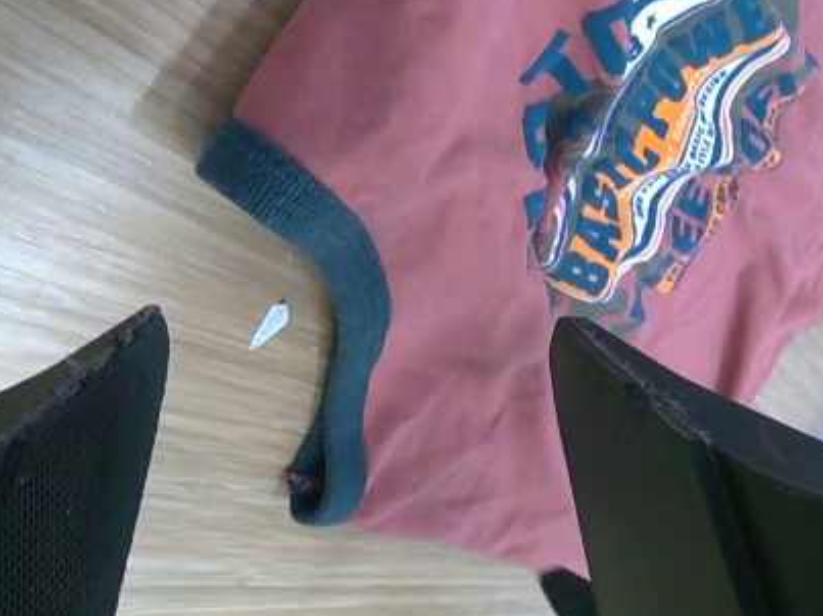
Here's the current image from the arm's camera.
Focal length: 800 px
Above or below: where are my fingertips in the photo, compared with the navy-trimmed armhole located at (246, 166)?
below
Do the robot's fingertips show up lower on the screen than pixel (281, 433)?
no
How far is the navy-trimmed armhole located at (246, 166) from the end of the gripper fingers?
about 5.3 cm
